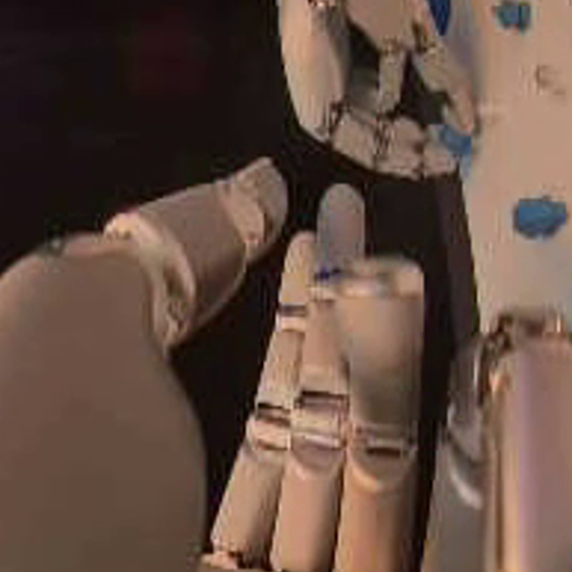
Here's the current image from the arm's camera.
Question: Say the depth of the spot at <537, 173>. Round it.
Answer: about 0.22 meters

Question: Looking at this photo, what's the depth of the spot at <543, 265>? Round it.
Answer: about 0.21 meters

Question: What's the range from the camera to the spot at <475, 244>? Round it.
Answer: about 0.30 meters

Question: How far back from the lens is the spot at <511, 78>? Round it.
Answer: about 0.24 meters

